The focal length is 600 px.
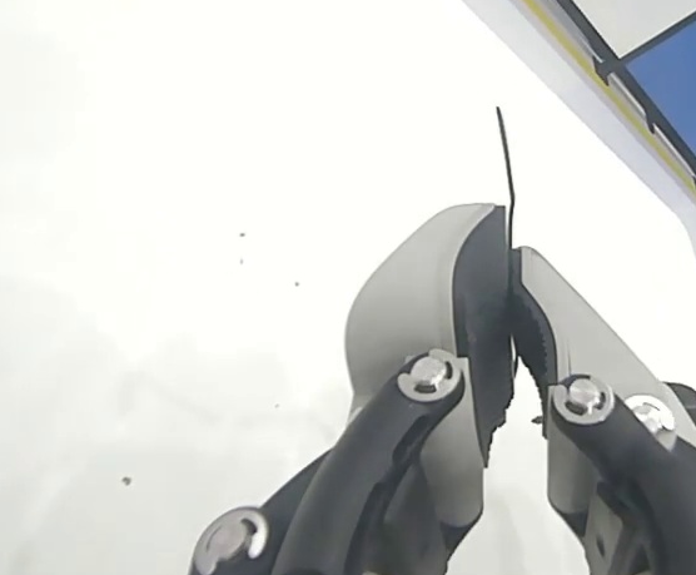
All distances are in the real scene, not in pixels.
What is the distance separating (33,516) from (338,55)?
243 mm

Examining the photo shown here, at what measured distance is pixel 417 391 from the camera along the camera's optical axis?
0.089 metres

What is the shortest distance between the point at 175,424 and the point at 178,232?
0.218 ft

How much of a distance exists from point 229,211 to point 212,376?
0.214 ft

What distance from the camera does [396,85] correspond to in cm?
34.2

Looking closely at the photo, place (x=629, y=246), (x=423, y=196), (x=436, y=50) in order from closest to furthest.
1. (x=423, y=196)
2. (x=436, y=50)
3. (x=629, y=246)

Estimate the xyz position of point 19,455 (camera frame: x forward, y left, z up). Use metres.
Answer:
(0.178, 0.080, -0.042)

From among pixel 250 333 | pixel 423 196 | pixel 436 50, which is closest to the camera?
pixel 250 333

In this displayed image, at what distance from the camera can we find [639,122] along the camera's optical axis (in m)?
2.616

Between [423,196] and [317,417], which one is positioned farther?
[423,196]

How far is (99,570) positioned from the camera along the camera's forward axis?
0.589ft

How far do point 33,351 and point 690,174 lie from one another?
139.76 inches

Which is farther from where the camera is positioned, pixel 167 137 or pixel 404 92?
pixel 404 92

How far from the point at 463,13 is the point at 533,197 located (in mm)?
165

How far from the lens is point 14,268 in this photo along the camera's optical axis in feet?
0.626

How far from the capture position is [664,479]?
0.068m

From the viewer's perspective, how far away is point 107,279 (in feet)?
0.670

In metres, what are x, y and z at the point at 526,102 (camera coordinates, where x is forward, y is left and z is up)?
(0.463, -0.155, 0.164)

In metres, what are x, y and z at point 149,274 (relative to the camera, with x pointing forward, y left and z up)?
(0.213, 0.062, 0.005)

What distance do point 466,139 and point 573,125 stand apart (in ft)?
0.697

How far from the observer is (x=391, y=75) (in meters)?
0.343

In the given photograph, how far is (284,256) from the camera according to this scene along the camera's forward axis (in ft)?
0.818
